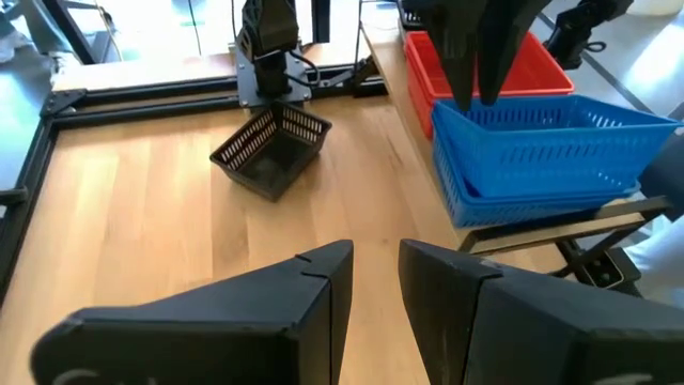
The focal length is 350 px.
- How far does the arm still need to advance before the fingertips are even with the red basket seen at column 537, row 71 in inches?
- 13.8 in.
- Where's the blue basket seen at column 545, row 144 relative to you, gripper frame, all three ways in inches?
- Right by 5.6 in, up by 0.1 in and forward by 6.4 in.
- Give the lateral move that would center the gripper on the red basket seen at column 537, row 71. (Unit: inches)
- Right by 8.8 in.
- Check the wrist cam and decide if the hand goes up or down to aim at the red basket seen at column 537, row 71.
- Up.
